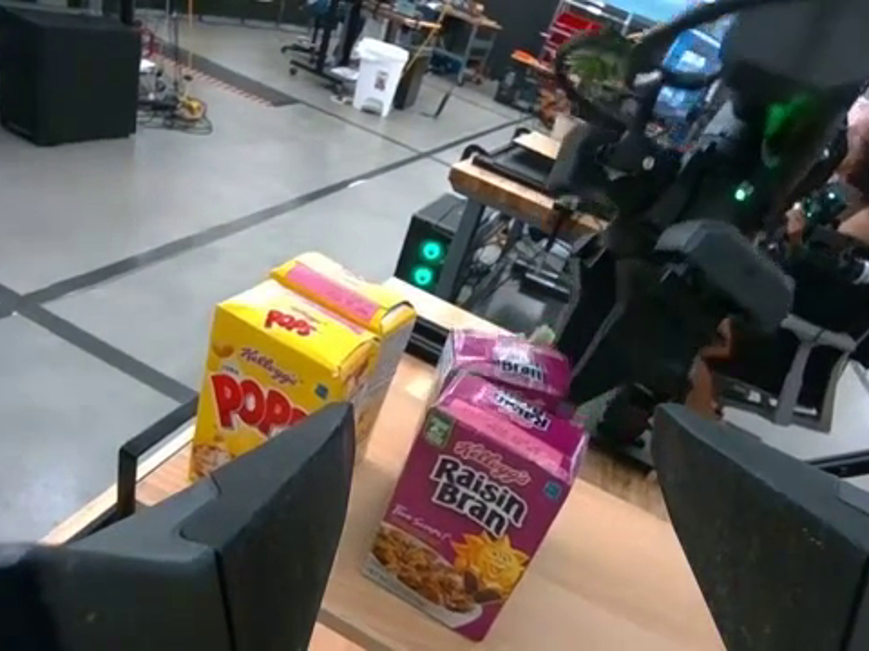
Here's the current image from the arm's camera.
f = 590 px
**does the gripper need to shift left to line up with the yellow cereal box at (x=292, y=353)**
Yes.

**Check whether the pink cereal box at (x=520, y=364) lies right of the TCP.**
Yes.

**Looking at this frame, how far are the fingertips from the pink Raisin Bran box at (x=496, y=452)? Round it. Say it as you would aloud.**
Fifteen centimetres.

